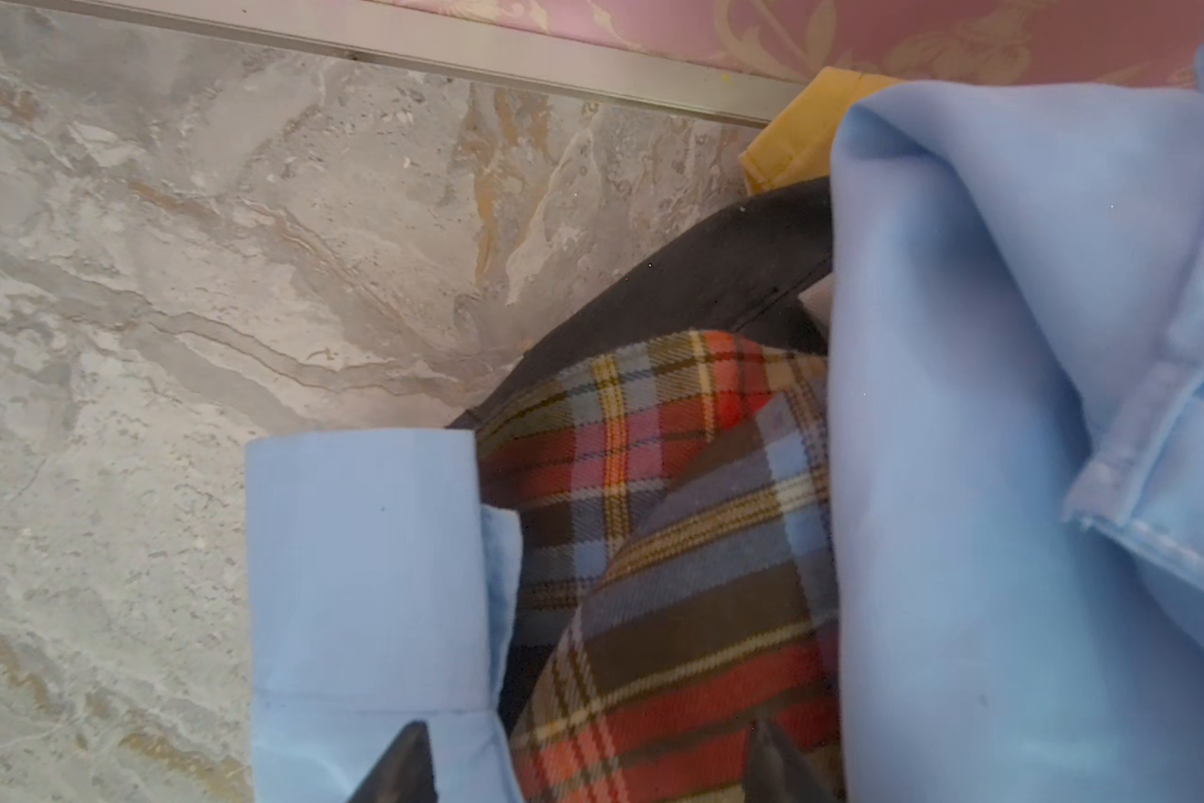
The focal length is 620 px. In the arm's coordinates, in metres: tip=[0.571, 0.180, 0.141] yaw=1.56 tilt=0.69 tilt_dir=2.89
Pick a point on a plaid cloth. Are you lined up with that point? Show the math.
Plaid cloth: pixel (656, 460)
Where the gripper would land if lowered straight down: (552, 709)
Offset right in the picture ≈ 0.024 m
Offset up in the picture ≈ 0.045 m
Picture right, in the arm's axes = (cos(yaw), sin(yaw)) = (cos(1.56), sin(1.56)) = (0.011, 1.000)
Picture up, in the arm's axes = (-sin(yaw), cos(yaw)) = (-1.000, 0.011)
Move = offset right · picture right + offset up · picture up = 0.024 · (0.011, 1.000) + 0.045 · (-1.000, 0.011) = (-0.045, 0.024) m
Goal = tip + move = (0.571, 0.180) + (-0.045, 0.024) = (0.526, 0.204) m
Length of the move = √((-0.045)² + 0.024²) = 0.051 m
Lined up (within 0.02 m)? 0.051 ≥ 0.02, so no
